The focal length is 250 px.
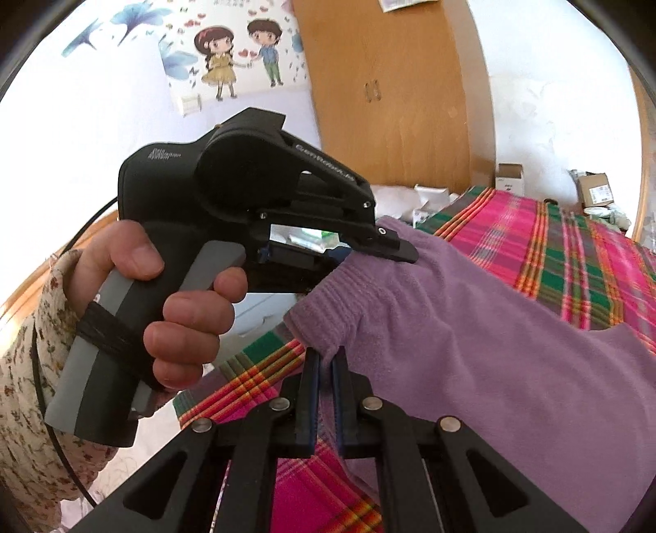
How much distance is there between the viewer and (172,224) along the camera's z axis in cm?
9.4

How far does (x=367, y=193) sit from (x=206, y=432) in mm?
119

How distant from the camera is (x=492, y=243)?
0.981 ft

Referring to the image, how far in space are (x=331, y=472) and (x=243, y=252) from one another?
0.137m

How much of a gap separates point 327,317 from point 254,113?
13.4 cm

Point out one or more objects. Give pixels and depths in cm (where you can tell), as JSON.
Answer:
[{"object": "plaid bed", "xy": [554, 246]}, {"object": "purple garment", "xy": [472, 340], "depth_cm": 13.5}]

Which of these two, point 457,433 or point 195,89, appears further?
point 195,89

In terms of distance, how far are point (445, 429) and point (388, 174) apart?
46.12 inches

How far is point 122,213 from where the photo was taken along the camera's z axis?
0.084 meters

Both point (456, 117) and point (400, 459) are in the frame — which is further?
point (456, 117)

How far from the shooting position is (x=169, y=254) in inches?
3.50

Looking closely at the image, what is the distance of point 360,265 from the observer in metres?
0.155

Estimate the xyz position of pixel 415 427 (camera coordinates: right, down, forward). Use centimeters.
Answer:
(2.9, 4.4, 6.8)

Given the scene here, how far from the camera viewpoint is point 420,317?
0.468ft

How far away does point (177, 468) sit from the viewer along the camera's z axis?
0.158 feet

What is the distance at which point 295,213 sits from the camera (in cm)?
11.4

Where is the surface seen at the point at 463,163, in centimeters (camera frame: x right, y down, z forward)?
(53.0, -47.8, 77.2)

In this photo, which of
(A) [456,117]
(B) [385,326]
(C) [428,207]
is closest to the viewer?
(B) [385,326]
